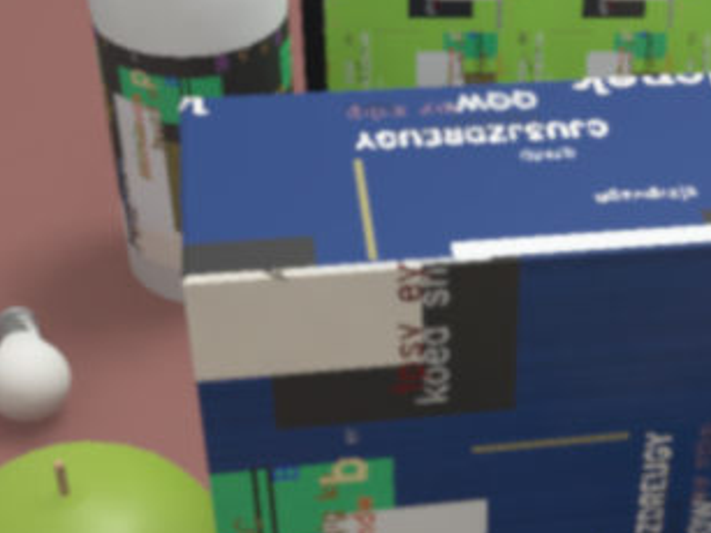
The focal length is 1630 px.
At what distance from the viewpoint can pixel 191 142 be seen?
30.7 cm

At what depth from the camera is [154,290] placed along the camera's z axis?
60.1cm

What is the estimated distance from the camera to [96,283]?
607 millimetres

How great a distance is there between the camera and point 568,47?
0.630 metres

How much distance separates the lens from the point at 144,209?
0.579m

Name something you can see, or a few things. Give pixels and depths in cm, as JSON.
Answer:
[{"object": "bottle", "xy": [177, 8], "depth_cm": 52.4}, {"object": "box", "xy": [563, 450], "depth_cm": 30.6}]
